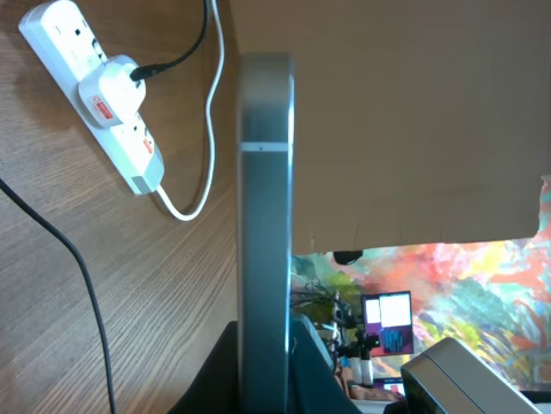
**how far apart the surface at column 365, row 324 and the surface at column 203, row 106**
Around 2317 millimetres, point to point.

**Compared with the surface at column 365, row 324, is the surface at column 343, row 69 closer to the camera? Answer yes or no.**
yes

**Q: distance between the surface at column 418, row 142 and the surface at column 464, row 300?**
~2158 millimetres

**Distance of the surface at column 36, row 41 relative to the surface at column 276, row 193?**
It comes to 349 millimetres.

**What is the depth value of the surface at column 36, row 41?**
I'd say 307 millimetres.

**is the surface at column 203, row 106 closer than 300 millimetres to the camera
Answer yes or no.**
no

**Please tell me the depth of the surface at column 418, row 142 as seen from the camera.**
Maybe 875 millimetres.

